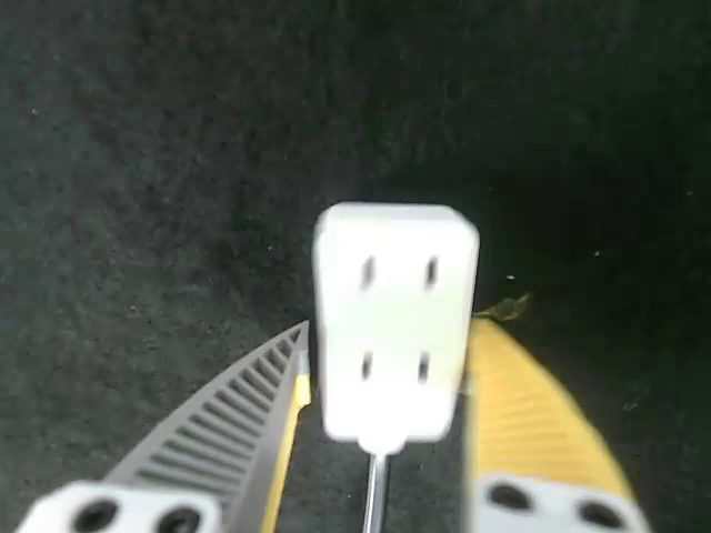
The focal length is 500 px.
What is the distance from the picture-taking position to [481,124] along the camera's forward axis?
108 mm

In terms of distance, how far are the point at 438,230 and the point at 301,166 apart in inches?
1.44

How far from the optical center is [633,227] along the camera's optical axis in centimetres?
11.2

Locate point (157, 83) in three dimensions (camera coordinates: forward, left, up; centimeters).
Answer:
(11.1, 4.1, 3.8)

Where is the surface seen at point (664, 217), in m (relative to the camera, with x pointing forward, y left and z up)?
(0.111, -0.070, 0.009)

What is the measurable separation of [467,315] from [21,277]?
11.2cm

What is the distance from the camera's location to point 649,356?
12.3 cm

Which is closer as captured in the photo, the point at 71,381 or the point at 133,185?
the point at 133,185

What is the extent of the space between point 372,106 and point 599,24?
47 mm

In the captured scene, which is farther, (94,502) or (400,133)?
(400,133)

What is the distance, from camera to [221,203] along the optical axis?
11.9 centimetres

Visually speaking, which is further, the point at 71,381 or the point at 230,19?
the point at 71,381

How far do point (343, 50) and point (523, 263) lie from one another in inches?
2.45

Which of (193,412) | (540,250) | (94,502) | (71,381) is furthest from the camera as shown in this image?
(71,381)

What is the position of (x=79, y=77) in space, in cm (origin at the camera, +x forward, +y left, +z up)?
(11.2, 5.8, 4.0)

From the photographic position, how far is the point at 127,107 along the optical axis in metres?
0.11

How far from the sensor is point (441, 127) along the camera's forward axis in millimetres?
109

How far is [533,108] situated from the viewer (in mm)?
106

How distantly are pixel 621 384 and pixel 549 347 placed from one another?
0.068 ft

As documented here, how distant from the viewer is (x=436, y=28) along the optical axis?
0.10 metres

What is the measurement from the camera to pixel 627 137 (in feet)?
0.35

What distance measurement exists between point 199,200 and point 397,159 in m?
0.05

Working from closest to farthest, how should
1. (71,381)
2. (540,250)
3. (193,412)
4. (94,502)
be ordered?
1. (94,502)
2. (193,412)
3. (540,250)
4. (71,381)
